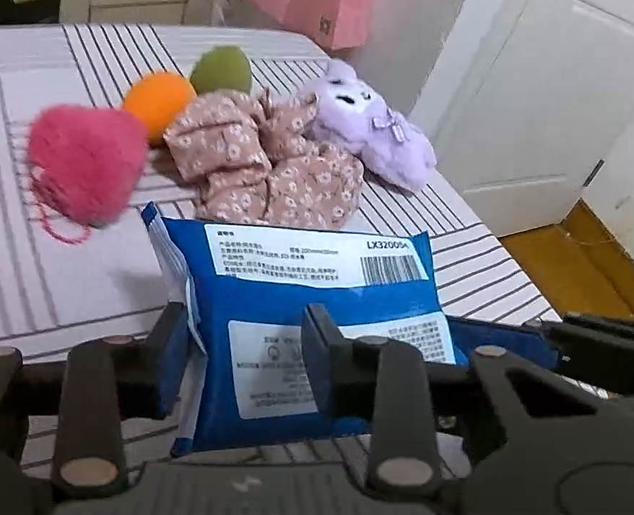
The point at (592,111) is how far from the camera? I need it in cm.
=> Around 119.0 centimeters
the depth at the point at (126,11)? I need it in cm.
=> Around 105.0 centimeters
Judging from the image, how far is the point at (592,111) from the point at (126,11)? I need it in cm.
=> Around 114.3 centimeters
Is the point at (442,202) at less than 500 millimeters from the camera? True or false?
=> True
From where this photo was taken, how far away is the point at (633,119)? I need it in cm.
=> Around 136.7 centimeters
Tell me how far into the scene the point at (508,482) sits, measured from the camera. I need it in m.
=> Around 0.058 meters
